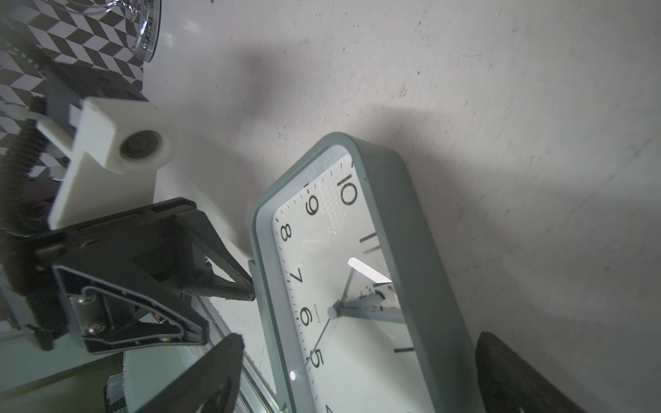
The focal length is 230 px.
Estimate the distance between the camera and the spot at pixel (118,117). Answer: around 12.7 cm
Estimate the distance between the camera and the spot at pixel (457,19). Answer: around 10.8 cm
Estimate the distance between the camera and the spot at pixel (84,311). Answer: around 13.7 cm
